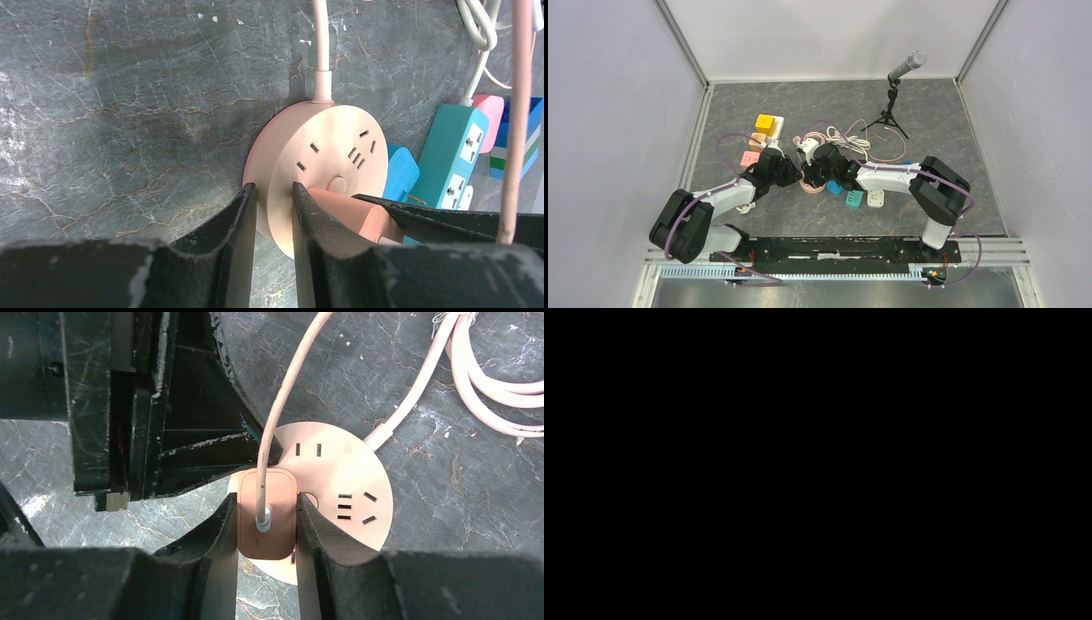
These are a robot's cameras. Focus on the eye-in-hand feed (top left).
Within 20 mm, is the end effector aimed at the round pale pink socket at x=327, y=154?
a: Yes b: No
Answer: b
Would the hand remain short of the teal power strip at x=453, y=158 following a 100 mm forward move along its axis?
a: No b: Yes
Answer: a
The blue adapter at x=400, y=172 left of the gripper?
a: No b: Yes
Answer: a
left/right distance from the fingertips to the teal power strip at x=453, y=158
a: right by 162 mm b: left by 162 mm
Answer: a
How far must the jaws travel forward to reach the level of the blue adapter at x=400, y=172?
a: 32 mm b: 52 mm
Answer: b
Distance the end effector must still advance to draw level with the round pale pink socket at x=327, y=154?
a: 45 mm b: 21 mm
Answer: b
